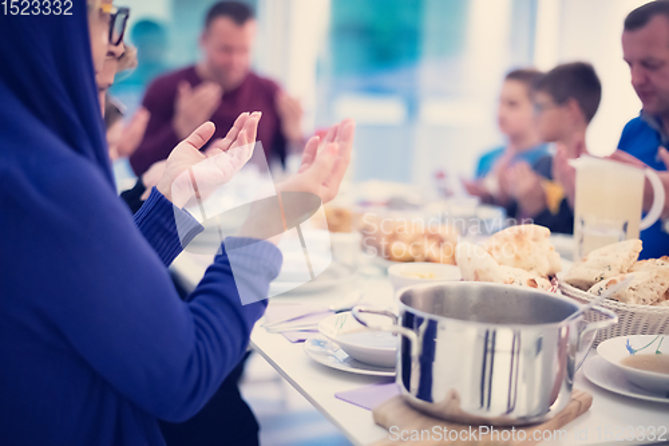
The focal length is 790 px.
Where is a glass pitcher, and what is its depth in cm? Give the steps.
Location: (610, 202)
Edge pixels: (574, 259), (637, 168)
Size in pixels = sqrt((637 - 574)**2 + (259 - 168)**2) = 111 px
Physical size ~ 21.7 cm
Distance from the camera = focal length * physical size / size in pixels = 790 * 21.7 / 111 = 154.4 cm
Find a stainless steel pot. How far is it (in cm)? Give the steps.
Location: (487, 351)
Edge pixels: (353, 314), (584, 359)
Size in pixels = sqrt((584 - 353)**2 + (359 - 314)**2) = 235 px
Physical size ~ 27.7 cm
Distance from the camera = focal length * physical size / size in pixels = 790 * 27.7 / 235 = 93.1 cm
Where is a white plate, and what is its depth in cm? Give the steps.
Location: (340, 358)
Edge pixels: (304, 343), (394, 375)
Size in pixels = sqrt((394 - 304)**2 + (375 - 343)**2) = 96 px
Physical size ~ 14.0 cm
Distance from the camera = focal length * physical size / size in pixels = 790 * 14.0 / 96 = 115.2 cm
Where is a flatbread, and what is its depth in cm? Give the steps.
Location: (493, 269)
Edge pixels: (455, 255), (549, 288)
Size in pixels = sqrt((549 - 455)**2 + (288 - 255)**2) = 100 px
Physical size ~ 15.4 cm
Distance from the camera = focal length * physical size / size in pixels = 790 * 15.4 / 100 = 121.7 cm
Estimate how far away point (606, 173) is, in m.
1.55
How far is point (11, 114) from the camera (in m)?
0.93
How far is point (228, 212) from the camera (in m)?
1.21
